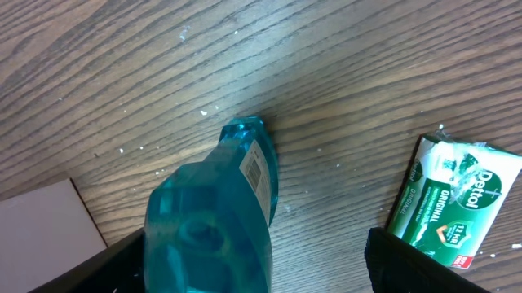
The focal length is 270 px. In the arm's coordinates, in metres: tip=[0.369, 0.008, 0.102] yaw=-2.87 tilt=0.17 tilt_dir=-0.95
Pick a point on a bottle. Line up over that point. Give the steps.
Bottle: at (216, 212)
Going straight down, the gripper lands at: (258, 242)
Offset right in the picture ≈ -0.011 m
Offset up in the picture ≈ 0.022 m
Picture right, in the arm's axes = (cos(yaw), sin(yaw)) = (cos(-2.87), sin(-2.87)) = (-0.963, -0.268)
Picture up, in the arm's axes = (-sin(yaw), cos(yaw)) = (0.268, -0.963)
Move = offset right × picture right + offset up × picture up = -0.011 × (-0.963, -0.268) + 0.022 × (0.268, -0.963) = (0.016, -0.018) m
New position = tip + move = (0.369, 0.008) + (0.016, -0.018) = (0.385, -0.010) m
Distance to move = √(0.016² + (-0.018)²) = 0.024 m
Lined up before moving (within 0.02 m)? 0.024 ≥ 0.02, so no
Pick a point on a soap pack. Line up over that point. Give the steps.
Soap pack: at (453, 204)
Going straight down, the gripper lands at: (258, 242)
Offset right in the picture ≈ 0.122 m
Offset up in the picture ≈ -0.023 m (measured in the arm's xy plane; from this camera angle, the point appears above the landing spot)
Picture right, in the arm's axes = (cos(yaw), sin(yaw)) = (cos(-2.87), sin(-2.87)) = (-0.963, -0.268)
Picture up, in the arm's axes = (-sin(yaw), cos(yaw)) = (0.268, -0.963)
Move = offset right × picture right + offset up × picture up = 0.122 × (-0.963, -0.268) + (-0.023) × (0.268, -0.963) = (-0.124, -0.011) m
New position = tip + move = (0.369, 0.008) + (-0.124, -0.011) = (0.245, -0.003) m
Distance to move = √((-0.124)² + (-0.011)²) = 0.124 m
Lined up before moving (within 0.02 m)? 0.124 ≥ 0.02, so no
